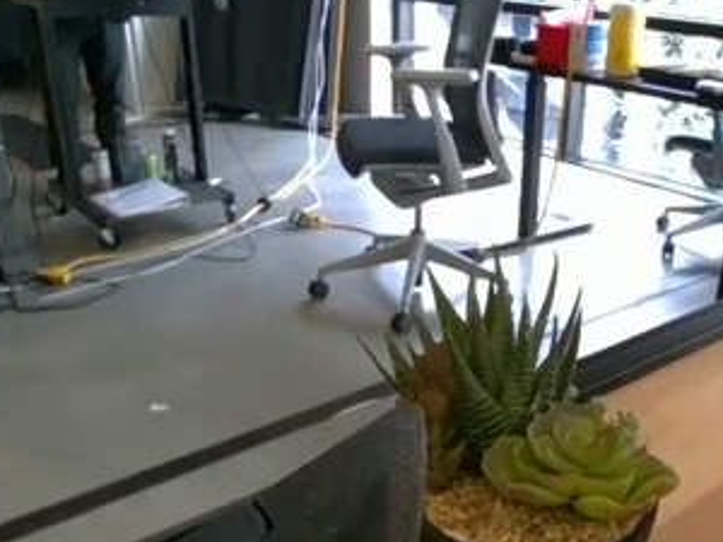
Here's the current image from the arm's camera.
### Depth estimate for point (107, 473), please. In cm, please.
191.1 cm

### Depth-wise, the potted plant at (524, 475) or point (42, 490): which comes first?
the potted plant at (524, 475)

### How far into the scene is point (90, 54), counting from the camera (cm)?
363.1 cm

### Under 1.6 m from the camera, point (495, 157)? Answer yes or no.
no

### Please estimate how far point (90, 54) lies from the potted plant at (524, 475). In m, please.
3.677 m

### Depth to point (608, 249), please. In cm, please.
317.3 cm

